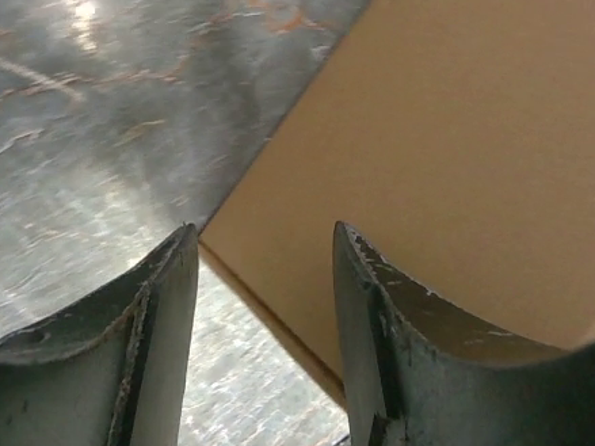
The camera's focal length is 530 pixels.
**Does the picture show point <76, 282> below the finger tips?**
yes

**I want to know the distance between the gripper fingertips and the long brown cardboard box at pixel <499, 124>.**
about 7.4 centimeters

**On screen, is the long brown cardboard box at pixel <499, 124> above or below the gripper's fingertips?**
above

